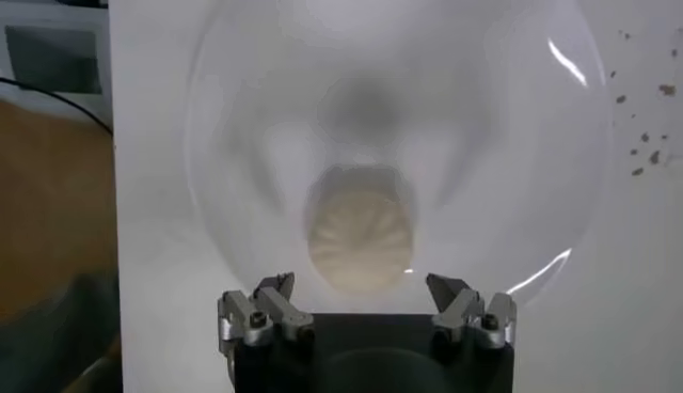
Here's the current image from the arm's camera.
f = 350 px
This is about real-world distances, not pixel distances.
The distance separating the spot at pixel (237, 150) and the spot at pixel (167, 273) is roughly 4.6 in.
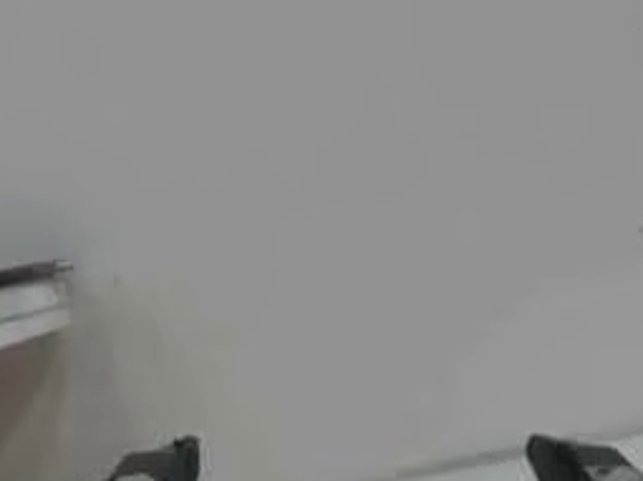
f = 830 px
The distance separating the spot at pixel (503, 26) and the spot at pixel (508, 298) is roughly 8.7 in.
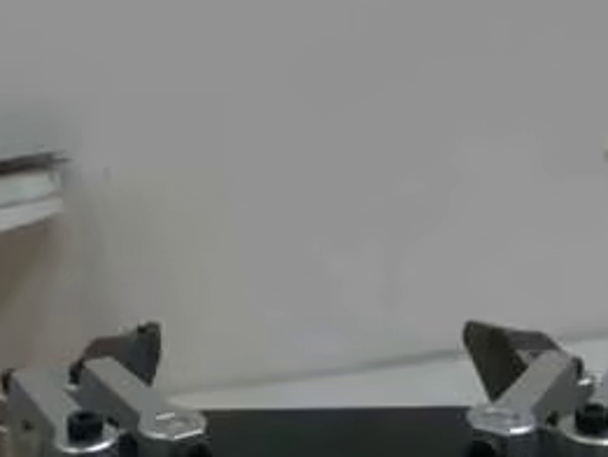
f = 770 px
The distance separating the spot at pixel (401, 99) and the spot at pixel (508, 173) is roughly 4.5 in.
